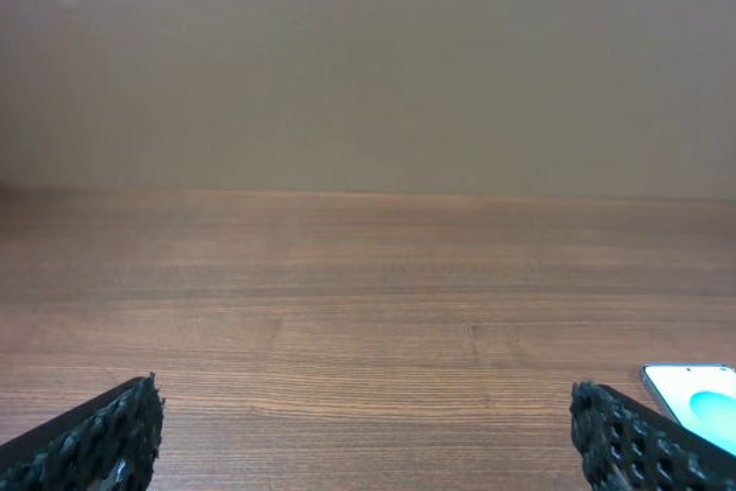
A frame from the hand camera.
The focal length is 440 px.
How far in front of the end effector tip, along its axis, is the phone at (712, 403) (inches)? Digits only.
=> 6.1
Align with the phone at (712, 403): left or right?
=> right
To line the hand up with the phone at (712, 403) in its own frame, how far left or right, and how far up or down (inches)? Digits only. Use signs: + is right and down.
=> [9.2, 6.3]
